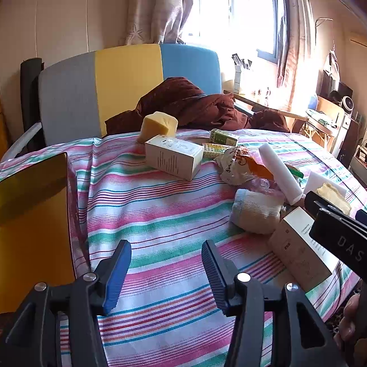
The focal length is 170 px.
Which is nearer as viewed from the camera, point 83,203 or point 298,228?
point 298,228

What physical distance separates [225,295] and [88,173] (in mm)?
335

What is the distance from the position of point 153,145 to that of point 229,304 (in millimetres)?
281

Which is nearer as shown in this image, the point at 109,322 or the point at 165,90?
the point at 109,322

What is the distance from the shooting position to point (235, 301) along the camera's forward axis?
0.060 m

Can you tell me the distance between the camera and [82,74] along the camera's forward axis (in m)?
0.713

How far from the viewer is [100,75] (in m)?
0.746

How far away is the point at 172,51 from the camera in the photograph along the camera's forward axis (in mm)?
817

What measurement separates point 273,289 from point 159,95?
559 millimetres

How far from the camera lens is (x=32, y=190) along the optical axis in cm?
25.5

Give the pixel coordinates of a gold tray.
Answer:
(14,237)

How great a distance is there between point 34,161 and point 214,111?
516 millimetres

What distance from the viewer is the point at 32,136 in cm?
64.2

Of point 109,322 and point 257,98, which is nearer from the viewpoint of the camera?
point 109,322

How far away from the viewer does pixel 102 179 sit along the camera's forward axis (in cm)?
27.4

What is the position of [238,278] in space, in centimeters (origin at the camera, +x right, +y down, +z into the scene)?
(2.7, 4.3, 7.0)

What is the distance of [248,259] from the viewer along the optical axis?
0.630 feet

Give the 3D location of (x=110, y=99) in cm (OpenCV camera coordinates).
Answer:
(-38.9, -47.7, 82.1)
